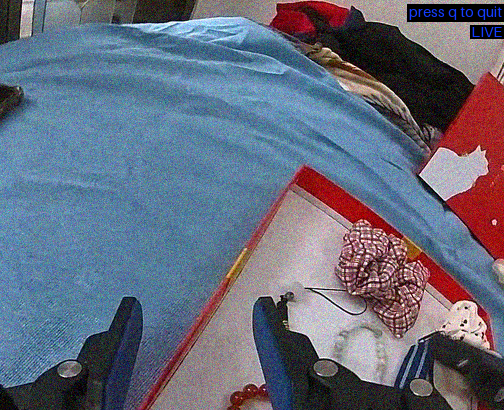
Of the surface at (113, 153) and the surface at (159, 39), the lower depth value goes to the surface at (113, 153).
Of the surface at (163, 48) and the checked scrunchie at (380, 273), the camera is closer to the checked scrunchie at (380, 273).
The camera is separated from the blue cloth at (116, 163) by 22.6 cm.
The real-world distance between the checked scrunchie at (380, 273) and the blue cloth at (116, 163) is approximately 20.5 cm.
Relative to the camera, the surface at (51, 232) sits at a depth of 16.4 cm.
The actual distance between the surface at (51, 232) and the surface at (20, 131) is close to 10.8 cm.
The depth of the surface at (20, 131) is 20.6 cm.
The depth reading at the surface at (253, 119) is 36.6 cm.
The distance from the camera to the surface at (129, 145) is 24.7 cm.
